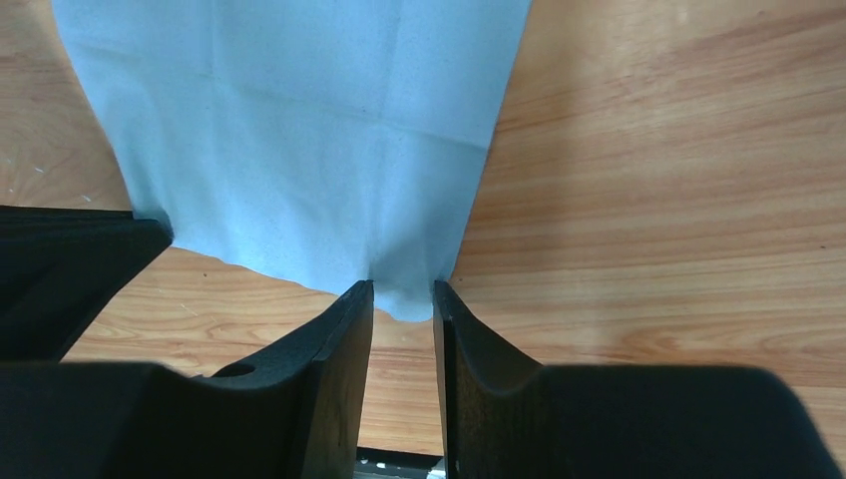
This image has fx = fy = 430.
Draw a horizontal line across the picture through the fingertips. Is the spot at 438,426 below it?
yes
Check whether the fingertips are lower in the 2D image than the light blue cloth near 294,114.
yes
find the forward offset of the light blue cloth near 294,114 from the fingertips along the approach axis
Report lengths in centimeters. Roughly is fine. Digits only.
3
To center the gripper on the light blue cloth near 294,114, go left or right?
left
